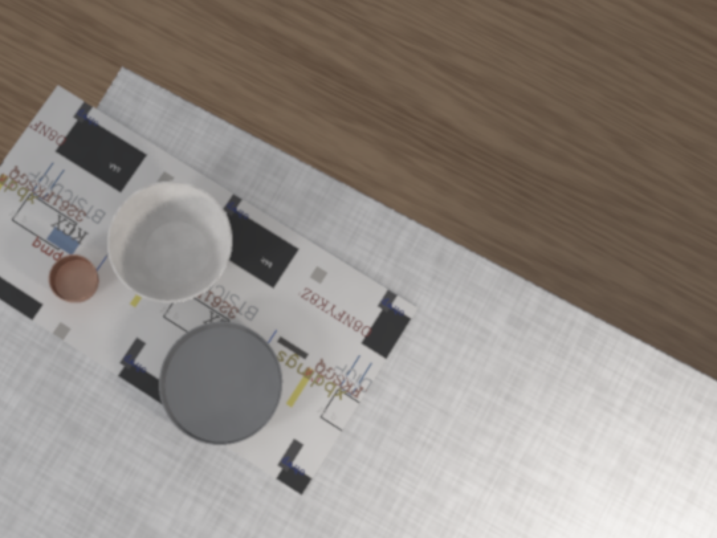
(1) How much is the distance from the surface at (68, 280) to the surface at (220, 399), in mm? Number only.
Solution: 218
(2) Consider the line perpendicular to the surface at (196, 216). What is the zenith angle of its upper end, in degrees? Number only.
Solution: 54
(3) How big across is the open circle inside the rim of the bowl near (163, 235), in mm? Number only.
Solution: 128
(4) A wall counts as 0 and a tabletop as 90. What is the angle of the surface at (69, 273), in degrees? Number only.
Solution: 90
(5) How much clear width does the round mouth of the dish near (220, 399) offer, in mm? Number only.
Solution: 130
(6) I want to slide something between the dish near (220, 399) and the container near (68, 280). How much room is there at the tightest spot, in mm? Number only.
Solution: 109
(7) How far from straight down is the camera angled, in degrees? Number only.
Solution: 13
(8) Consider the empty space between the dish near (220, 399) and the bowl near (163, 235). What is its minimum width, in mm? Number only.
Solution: 34
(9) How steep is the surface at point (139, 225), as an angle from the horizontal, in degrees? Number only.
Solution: 55
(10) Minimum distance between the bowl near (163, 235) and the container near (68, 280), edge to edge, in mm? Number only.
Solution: 35
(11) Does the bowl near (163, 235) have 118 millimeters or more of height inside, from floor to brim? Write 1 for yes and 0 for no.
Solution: 0
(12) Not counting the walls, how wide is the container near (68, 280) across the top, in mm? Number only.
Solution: 50
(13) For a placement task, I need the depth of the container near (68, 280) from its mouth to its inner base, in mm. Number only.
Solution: 16
